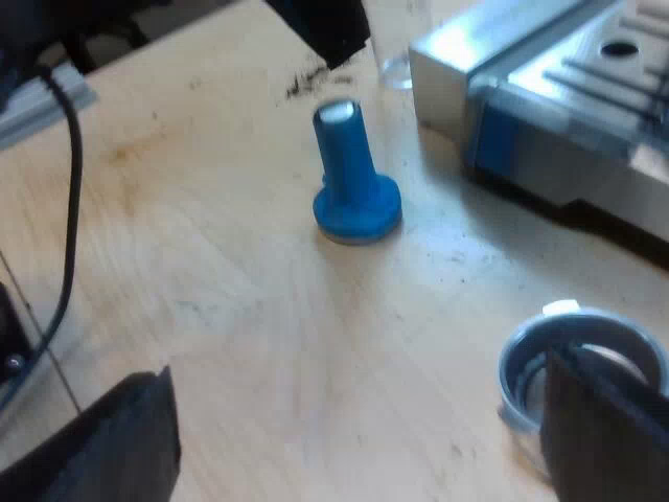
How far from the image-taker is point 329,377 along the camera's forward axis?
0.30 m

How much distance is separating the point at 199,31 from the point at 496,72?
1.131ft

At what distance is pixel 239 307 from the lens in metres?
0.35

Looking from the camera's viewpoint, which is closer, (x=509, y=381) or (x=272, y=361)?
(x=509, y=381)

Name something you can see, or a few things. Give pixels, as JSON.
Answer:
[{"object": "metal-rimmed ring", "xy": [596, 322]}, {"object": "measuring glass", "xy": [397, 58]}]

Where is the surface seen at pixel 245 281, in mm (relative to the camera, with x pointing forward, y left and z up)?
(358, 55, -11)

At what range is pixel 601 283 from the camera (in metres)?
0.31

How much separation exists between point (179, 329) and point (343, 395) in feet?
0.34

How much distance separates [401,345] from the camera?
308mm

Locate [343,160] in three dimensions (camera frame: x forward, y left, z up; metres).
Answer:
(0.335, 0.000, 0.053)

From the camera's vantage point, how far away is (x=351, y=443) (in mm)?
278

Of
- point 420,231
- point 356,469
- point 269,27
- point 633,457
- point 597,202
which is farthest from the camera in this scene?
point 269,27

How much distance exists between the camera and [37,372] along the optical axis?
34.0 centimetres

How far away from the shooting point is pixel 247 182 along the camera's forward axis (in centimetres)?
42.2

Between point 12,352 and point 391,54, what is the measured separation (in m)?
0.30

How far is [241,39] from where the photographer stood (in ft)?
1.86

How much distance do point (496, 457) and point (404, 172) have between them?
0.637ft
